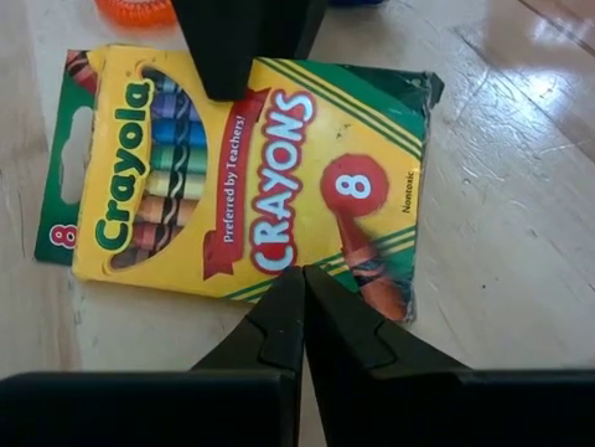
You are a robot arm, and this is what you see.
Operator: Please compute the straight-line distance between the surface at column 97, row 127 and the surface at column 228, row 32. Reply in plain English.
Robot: Roughly 48 millimeters in a straight line.
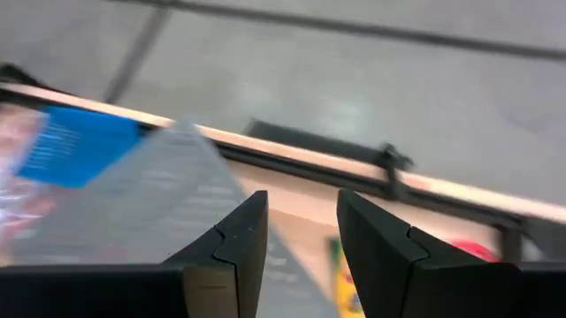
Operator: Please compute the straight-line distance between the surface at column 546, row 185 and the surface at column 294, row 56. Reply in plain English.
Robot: Roughly 1225 millimeters in a straight line.
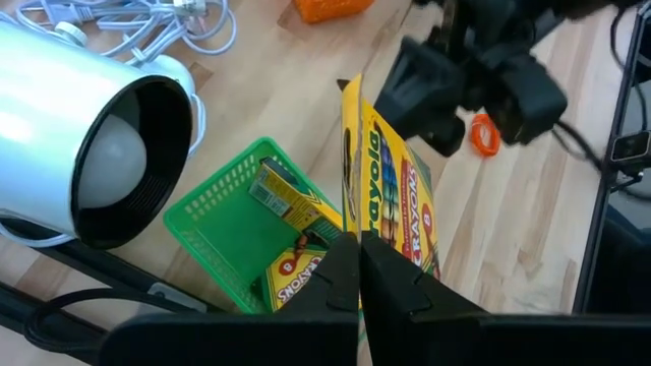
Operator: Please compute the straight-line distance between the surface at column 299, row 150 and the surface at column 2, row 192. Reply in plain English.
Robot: Roughly 239 millimeters in a straight line.
